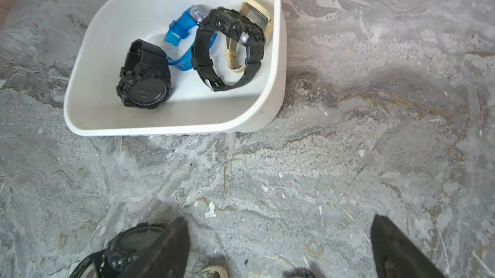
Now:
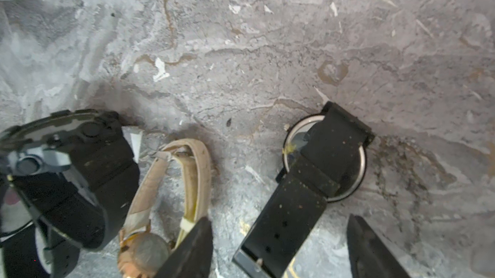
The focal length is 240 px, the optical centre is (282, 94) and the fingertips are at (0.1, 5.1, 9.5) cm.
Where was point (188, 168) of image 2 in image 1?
out of view
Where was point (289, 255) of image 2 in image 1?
out of view
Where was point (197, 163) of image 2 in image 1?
out of view
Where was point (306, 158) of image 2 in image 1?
out of view
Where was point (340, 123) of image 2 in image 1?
out of view
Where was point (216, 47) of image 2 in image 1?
[249, 208]
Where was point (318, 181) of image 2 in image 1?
out of view
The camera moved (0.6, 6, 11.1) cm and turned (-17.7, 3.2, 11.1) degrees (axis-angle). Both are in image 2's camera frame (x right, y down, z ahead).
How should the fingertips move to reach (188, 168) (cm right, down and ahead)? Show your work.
Match in image 1: out of view, so can't triangulate
Depth by eye ~ 13.4 cm
Right of the camera ~ -5.2 cm
Down from the camera ~ 3.9 cm
Offset = (right, down, depth) - fingertips = (-5.2, 3.9, 13.4) - (0.1, 5.1, 9.5) = (-5.3, -1.2, 3.9) cm
Would closing now pinch that exact spot? no
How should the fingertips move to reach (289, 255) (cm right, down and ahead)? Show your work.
Match in image 1: out of view, so can't triangulate
Depth by eye ~ 10.5 cm
Right of the camera ~ 0.3 cm
Down from the camera ~ 6.6 cm
Offset = (right, down, depth) - fingertips = (0.3, 6.6, 10.5) - (0.1, 5.1, 9.5) = (0.2, 1.5, 1.0) cm
Would closing now pinch that exact spot? maybe
